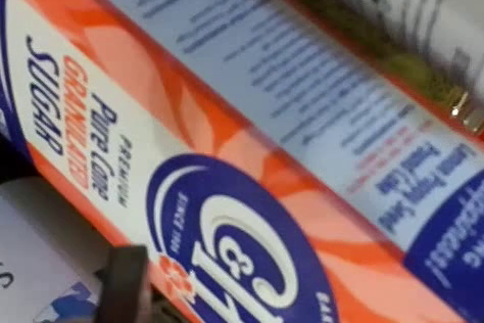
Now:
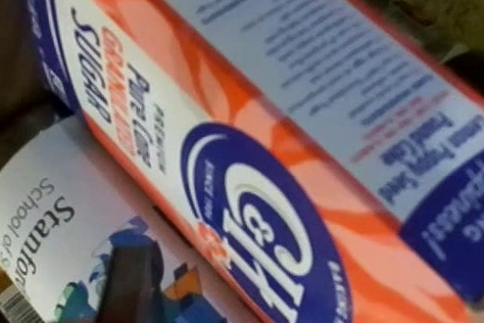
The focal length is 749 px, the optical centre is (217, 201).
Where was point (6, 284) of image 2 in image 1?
out of view
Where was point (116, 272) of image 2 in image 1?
on the gripper
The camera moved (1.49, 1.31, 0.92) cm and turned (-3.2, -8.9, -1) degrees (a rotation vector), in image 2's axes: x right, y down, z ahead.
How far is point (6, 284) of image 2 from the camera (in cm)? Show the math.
Match in image 1: out of view, so can't triangulate
Depth ≈ 31.4 cm
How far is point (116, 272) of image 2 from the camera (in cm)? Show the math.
Match in image 1: it moves with the camera, so can't triangulate
Depth ≈ 14.1 cm
